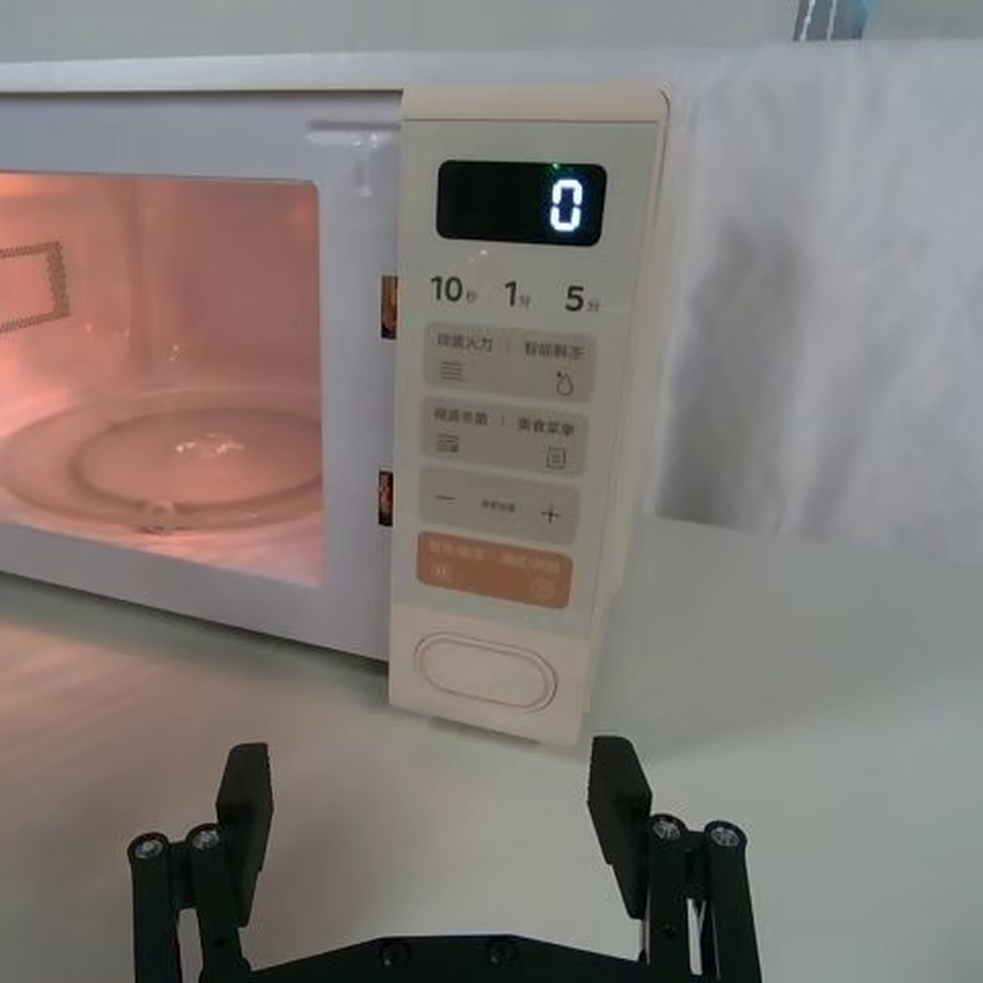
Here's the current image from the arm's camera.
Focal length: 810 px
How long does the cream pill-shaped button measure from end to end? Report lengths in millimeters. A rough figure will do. The actual length of the cream pill-shaped button is close to 59 mm.
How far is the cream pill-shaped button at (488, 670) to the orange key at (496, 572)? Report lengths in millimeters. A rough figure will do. The distance separating the cream pill-shaped button and the orange key is roughly 45 mm.
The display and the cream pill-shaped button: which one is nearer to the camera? Looking at the display and the cream pill-shaped button, the camera sits closer to the display.
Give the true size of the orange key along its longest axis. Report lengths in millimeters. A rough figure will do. The object referred to as the orange key is roughly 58 mm long.
